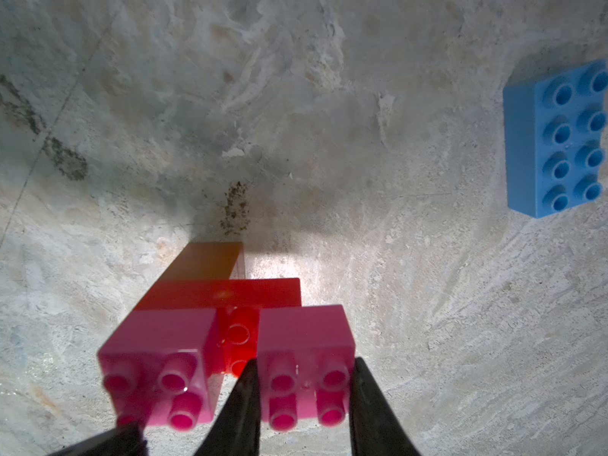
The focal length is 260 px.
The orange brick at (206, 260): less than 25 cm from camera? (yes/no)
Yes.
distance camera the red studded brick at (222, 293)
10.2 cm.
Answer this for the image: point (591, 153) closer to the camera than the pink square studded plastic brick at (305, 336)? (yes/no)
No.
